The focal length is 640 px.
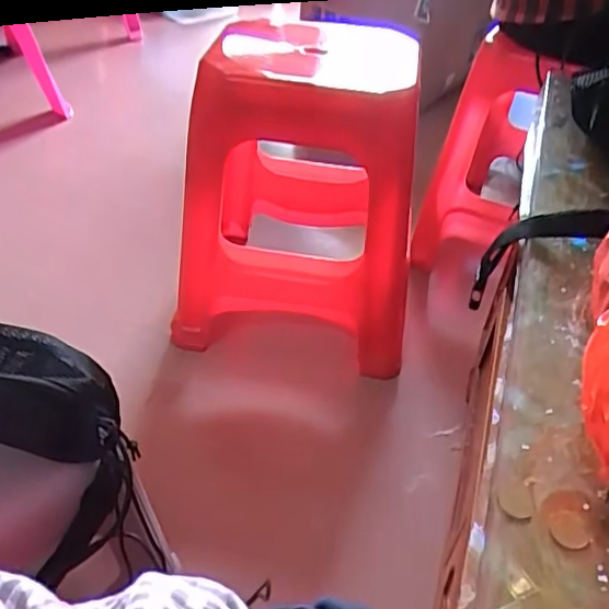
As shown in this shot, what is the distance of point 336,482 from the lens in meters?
1.00

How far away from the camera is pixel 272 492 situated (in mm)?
1025

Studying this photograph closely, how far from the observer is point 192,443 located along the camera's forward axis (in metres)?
1.05

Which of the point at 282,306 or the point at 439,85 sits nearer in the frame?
the point at 282,306

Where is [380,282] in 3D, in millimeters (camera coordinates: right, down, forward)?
(119, -35, 999)

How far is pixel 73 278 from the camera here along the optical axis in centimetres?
148.7

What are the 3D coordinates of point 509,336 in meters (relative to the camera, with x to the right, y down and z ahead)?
(0.146, 0.023, 0.452)

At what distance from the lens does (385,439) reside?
1029 mm

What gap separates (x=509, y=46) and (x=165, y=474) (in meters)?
0.91

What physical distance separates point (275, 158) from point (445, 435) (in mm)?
597

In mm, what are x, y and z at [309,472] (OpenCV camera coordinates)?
(8, 269, 1017)

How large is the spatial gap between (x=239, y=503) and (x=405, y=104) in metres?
0.70

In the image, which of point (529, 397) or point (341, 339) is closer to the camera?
point (529, 397)

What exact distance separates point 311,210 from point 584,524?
3.195ft

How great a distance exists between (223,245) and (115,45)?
1.97 metres

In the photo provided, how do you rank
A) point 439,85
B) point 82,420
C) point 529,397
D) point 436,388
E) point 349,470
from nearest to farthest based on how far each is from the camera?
point 529,397 → point 82,420 → point 349,470 → point 436,388 → point 439,85

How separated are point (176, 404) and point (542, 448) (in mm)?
796

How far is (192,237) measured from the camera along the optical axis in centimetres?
112.6

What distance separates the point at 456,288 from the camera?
1488mm

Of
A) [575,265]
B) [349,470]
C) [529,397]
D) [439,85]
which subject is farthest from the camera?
[439,85]

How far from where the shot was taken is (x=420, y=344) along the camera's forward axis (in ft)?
4.08

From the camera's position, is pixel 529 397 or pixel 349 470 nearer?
pixel 529 397

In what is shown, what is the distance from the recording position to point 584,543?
0.33 metres
